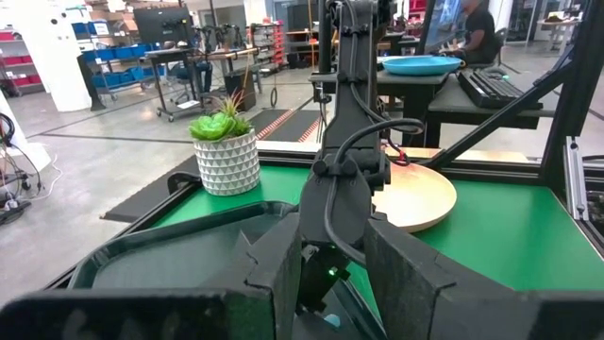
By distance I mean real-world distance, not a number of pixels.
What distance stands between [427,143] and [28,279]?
2353 mm

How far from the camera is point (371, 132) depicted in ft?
1.09

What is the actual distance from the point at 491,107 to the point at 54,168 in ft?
13.61

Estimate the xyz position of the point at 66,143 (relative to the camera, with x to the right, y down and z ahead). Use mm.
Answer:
(-3238, -410, 4110)

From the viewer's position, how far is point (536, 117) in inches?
33.76

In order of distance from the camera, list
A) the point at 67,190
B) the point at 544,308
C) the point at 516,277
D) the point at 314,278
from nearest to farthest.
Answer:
the point at 544,308 → the point at 314,278 → the point at 516,277 → the point at 67,190

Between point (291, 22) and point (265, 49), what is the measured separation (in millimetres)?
704

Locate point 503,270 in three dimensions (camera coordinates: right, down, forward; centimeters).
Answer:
(28.5, 13.9, 43.4)

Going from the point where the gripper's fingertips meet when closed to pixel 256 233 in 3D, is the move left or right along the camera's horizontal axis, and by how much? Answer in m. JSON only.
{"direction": "left", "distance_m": 0.096}

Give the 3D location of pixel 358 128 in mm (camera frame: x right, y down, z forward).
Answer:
(62, -51, 354)

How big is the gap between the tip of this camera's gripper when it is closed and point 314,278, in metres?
0.22

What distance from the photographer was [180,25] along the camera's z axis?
4450 millimetres

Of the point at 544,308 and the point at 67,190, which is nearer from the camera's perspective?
the point at 544,308

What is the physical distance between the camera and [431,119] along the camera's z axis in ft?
3.31

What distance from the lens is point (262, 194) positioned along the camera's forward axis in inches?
26.93

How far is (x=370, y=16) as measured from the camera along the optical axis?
1.240 feet

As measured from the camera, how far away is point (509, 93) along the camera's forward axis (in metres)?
0.91

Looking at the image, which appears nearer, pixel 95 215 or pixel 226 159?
pixel 226 159

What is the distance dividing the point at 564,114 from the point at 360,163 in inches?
19.09

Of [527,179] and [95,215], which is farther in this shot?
[95,215]

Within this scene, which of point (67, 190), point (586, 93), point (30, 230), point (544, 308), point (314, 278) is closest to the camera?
point (544, 308)

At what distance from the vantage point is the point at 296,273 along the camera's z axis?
0.297 feet

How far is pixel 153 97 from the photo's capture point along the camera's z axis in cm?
588.3

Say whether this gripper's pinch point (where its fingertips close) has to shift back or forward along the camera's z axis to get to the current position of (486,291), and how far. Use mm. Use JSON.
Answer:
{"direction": "back", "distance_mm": 53}

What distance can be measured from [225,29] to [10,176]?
11.325 ft

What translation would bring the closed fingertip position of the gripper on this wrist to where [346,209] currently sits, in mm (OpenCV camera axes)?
(26, 12, 156)

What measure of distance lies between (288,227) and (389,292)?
0.110 feet
